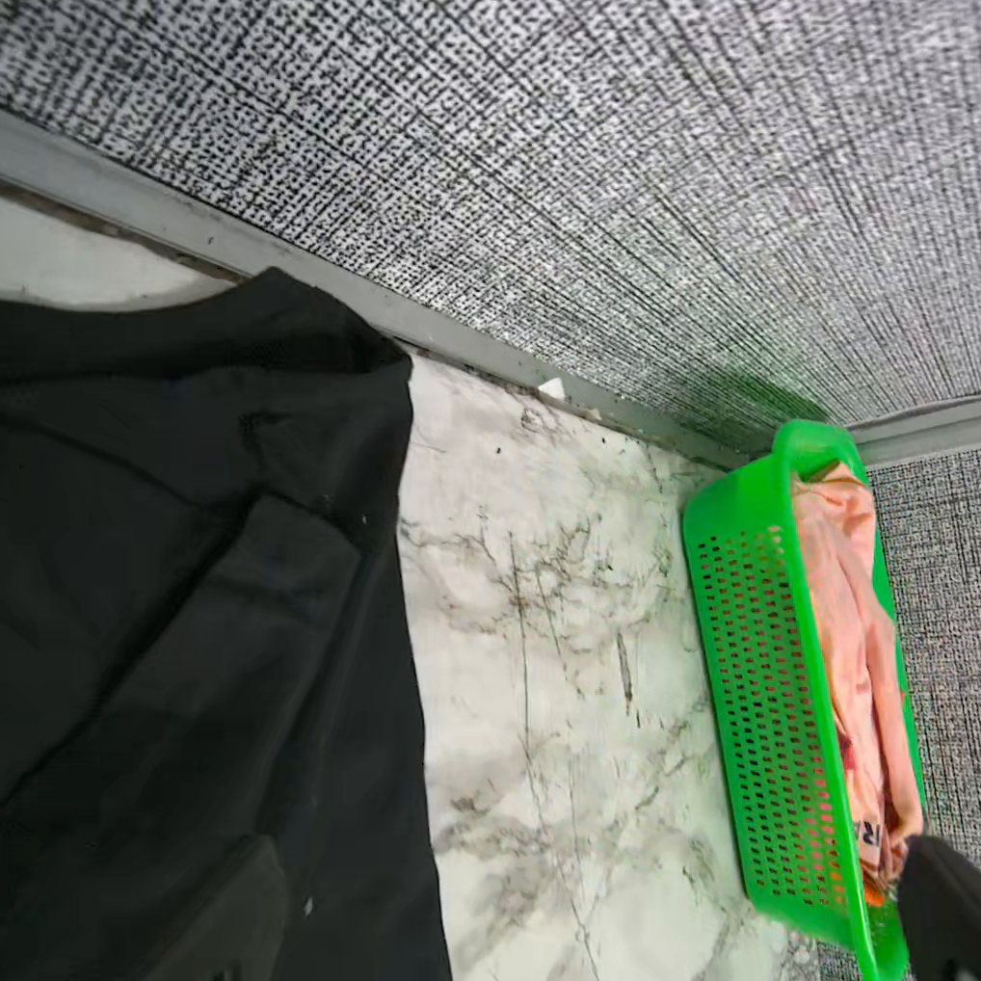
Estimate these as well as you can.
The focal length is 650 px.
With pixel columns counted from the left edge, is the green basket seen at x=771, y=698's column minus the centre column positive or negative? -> Positive.
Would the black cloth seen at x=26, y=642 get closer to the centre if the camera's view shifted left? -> Yes.
